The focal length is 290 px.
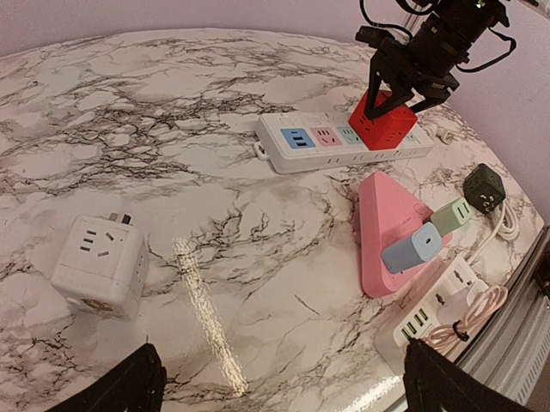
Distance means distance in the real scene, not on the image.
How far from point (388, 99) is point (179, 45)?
0.392 meters

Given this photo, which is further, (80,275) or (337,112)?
(337,112)

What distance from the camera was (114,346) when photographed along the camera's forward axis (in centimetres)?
18.0

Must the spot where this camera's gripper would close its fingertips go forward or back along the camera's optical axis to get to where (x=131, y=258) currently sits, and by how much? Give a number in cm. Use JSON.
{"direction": "forward", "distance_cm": 8.1}

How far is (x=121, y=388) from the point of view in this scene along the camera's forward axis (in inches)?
2.56

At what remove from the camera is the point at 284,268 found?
0.263 m

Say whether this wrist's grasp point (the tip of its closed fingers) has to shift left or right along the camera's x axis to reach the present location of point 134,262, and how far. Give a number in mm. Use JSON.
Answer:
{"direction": "left", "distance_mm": 99}

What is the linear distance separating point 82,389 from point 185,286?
0.123 meters

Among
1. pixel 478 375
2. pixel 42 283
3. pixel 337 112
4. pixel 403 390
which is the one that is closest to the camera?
pixel 42 283

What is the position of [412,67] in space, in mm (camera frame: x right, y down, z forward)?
(139, -152, 258)

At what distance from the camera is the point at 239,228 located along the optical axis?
27.5 centimetres

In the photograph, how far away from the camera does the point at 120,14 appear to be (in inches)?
16.56

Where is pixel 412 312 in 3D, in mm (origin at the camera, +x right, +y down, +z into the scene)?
(122, 93, 238)

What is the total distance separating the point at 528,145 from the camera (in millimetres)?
554

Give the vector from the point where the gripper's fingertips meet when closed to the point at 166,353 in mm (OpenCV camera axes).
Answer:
(-88, 54, 98)

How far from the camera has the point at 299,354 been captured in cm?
22.0

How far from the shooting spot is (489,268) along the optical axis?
352mm

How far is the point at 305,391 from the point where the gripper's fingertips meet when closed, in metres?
0.144

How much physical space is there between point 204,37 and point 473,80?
2.356 feet

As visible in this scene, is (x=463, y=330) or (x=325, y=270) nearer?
(x=463, y=330)

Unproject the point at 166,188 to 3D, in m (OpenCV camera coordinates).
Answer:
(-0.114, -0.023, 0.276)

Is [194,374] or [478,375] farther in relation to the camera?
[478,375]

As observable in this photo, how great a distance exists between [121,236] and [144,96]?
0.257m

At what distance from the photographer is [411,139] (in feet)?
1.376

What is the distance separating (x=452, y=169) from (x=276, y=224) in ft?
1.259

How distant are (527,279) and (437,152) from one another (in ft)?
0.955

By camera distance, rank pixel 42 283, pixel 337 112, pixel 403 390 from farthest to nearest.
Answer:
pixel 337 112 > pixel 403 390 > pixel 42 283
